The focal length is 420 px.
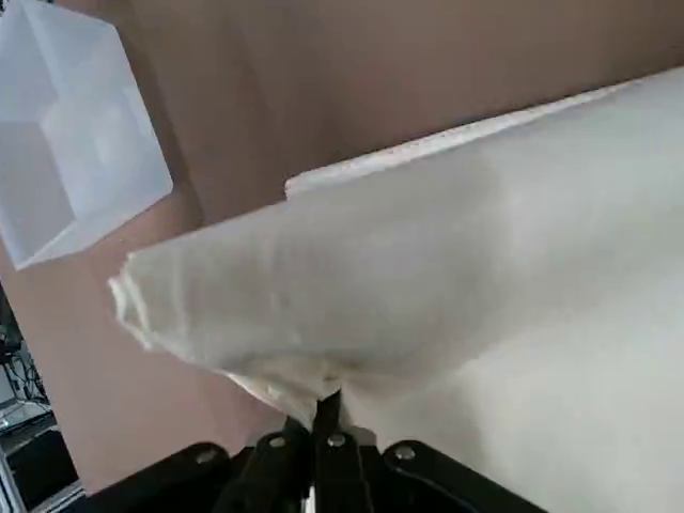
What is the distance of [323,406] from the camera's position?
0.134m

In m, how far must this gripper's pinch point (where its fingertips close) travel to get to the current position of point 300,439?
0.040

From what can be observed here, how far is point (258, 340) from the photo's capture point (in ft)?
0.497

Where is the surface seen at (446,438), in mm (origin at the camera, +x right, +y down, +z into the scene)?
(57, 99, 227)

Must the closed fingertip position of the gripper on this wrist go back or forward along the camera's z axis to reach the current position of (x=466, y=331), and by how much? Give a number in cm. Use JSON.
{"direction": "forward", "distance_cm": 4.3}

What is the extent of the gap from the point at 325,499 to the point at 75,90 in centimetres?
50.8

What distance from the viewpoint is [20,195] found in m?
0.633

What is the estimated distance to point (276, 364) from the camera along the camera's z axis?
15.2 centimetres

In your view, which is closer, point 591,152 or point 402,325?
point 402,325

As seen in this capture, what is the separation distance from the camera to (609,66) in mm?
254

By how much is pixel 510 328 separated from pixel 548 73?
0.573ft

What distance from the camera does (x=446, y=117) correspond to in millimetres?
316

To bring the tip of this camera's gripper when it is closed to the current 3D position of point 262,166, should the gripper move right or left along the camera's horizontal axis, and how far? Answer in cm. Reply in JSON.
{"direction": "left", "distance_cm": 7.6}

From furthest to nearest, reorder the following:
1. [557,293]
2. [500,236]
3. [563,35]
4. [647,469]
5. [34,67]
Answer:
[34,67], [563,35], [647,469], [557,293], [500,236]

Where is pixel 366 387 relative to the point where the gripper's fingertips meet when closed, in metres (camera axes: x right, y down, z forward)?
(0.018, -0.002, 0.012)

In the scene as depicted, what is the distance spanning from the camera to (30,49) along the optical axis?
510 millimetres

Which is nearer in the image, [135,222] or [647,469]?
[647,469]

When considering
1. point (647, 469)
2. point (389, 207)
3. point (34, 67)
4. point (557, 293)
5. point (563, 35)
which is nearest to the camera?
point (389, 207)

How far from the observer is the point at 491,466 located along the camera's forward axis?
0.836ft

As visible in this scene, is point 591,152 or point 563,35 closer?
point 591,152

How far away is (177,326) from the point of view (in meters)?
0.149

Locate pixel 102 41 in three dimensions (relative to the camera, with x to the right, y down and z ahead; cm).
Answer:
(-28.1, -25.3, 47.8)

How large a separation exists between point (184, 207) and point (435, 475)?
1.606 feet

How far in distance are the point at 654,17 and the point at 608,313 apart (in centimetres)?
17.3

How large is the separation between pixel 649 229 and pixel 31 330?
113.9cm

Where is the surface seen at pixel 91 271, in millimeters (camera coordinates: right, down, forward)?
(-428, 23, 697)

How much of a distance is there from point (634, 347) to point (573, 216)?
0.294 ft
